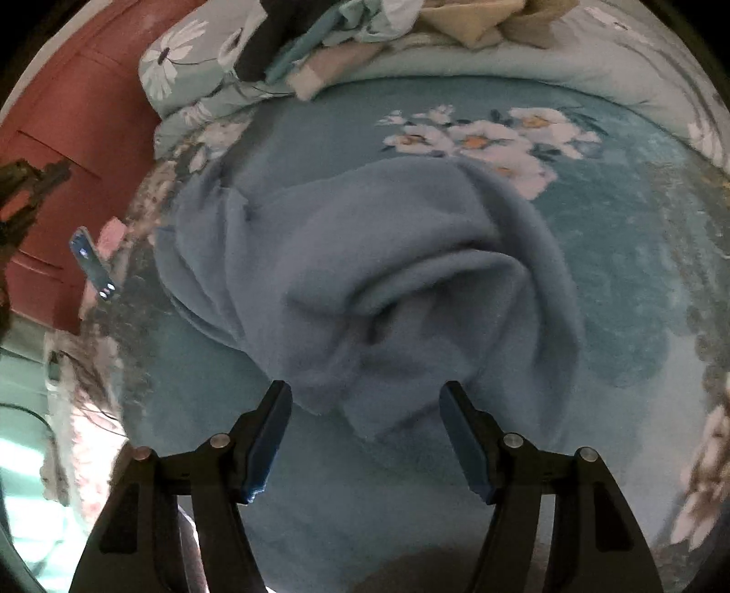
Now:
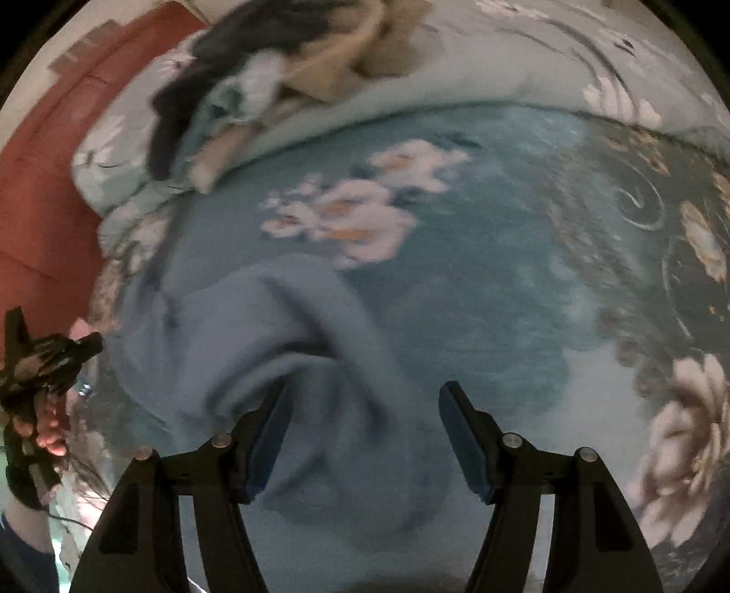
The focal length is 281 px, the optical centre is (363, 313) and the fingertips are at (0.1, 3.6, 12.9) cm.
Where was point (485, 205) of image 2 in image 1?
[613, 185]
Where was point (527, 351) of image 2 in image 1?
[641, 320]
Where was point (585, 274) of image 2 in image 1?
[683, 272]
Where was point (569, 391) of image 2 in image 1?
[664, 366]
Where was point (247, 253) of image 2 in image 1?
[362, 161]
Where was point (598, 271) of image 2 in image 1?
[691, 274]
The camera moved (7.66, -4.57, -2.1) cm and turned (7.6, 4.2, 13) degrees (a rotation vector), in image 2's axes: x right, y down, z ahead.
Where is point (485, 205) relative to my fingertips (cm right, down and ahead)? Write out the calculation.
In image 1: (613, 185)
Lens distortion: too large to triangulate
Estimated depth ≈ 19.7 cm
Right of the camera ≈ 9.7 cm
Down from the camera ≈ -8.6 cm
From the fingertips = (right, down, depth) - fingertips = (9.7, -8.6, 19.7) - (0.1, 3.6, 12.9) = (9.6, -12.2, 6.8) cm
Between the fingers? no
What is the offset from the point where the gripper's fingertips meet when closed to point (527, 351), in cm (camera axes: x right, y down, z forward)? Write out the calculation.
In image 1: (641, 320)
Lens distortion: too large to triangulate
Estimated depth ≈ 15.7 cm
Right of the camera ≈ 10.5 cm
Down from the camera ≈ 2.5 cm
From the fingertips = (right, down, depth) - fingertips = (10.5, 2.5, 15.7) - (0.1, 3.6, 12.9) = (10.4, -1.1, 2.8) cm
Between the fingers? no
